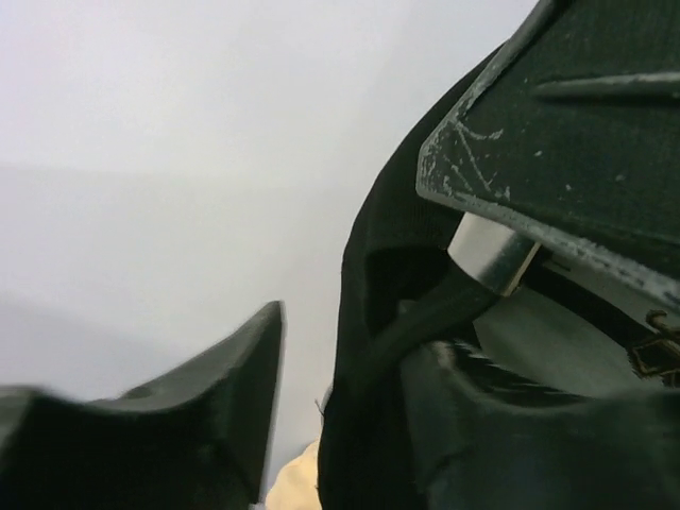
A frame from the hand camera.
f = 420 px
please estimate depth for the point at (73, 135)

0.419 meters or so.

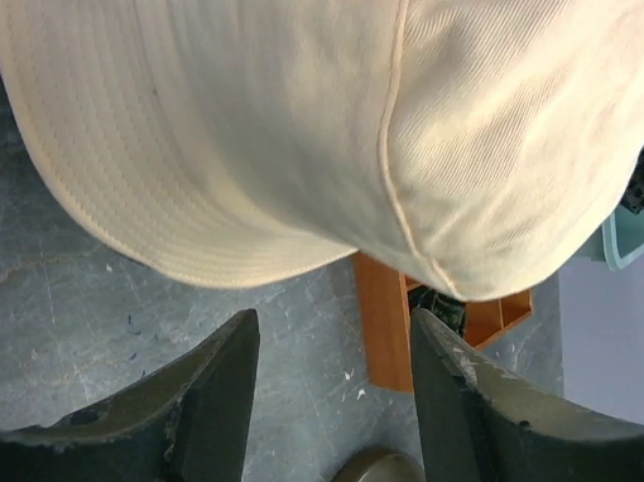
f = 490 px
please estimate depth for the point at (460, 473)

0.085 meters or so.

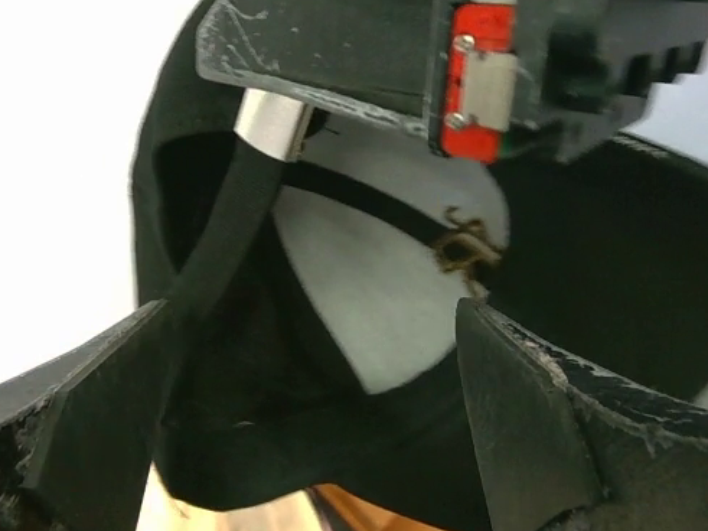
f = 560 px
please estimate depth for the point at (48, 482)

0.078 meters or so.

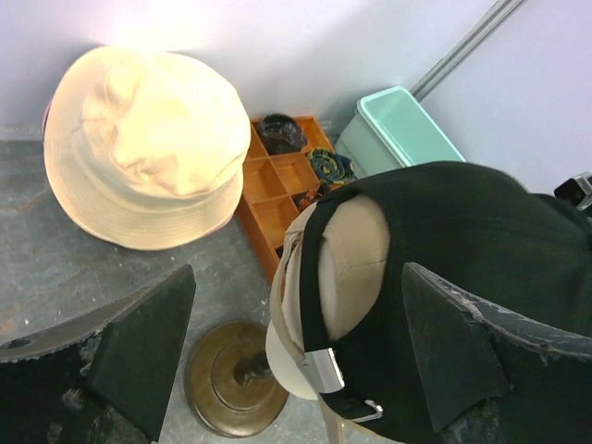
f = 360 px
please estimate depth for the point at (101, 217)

0.422 meters or so.

